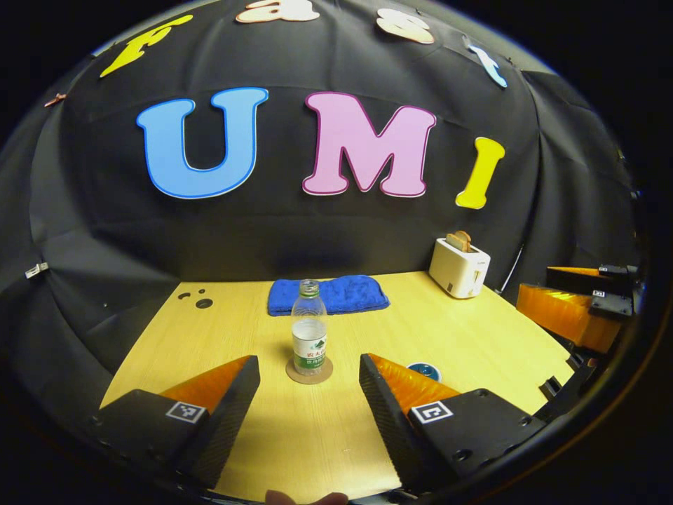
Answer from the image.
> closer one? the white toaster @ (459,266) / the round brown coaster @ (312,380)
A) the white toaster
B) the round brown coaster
B)
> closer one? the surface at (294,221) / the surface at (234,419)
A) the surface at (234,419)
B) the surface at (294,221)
A)
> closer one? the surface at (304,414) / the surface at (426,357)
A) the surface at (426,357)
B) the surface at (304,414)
B)
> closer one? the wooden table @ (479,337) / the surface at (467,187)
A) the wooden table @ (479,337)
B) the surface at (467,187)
A)
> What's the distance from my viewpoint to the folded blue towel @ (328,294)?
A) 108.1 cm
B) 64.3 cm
B)
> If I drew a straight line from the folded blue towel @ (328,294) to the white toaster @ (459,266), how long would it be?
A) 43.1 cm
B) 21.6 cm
A)
